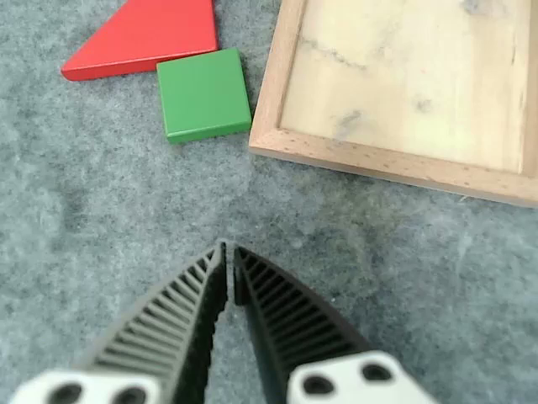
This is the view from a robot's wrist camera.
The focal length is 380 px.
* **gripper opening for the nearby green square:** 0.037 m
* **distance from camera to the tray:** 0.156 m
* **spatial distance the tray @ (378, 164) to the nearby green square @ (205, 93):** 0.079 m
